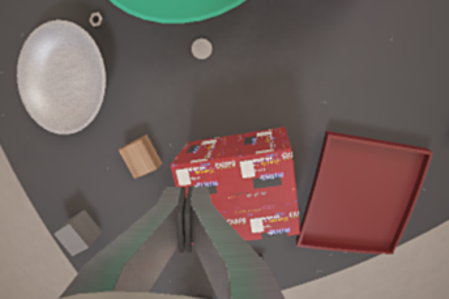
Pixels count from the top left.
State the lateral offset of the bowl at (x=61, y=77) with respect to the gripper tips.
Left by 146 millimetres
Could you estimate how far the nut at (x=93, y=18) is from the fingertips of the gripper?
About 221 millimetres
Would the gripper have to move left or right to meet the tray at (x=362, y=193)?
Right
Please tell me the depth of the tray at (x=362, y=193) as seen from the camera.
About 272 millimetres
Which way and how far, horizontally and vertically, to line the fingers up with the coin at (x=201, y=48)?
Right by 5 millimetres, then up by 78 millimetres
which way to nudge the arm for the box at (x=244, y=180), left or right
Right
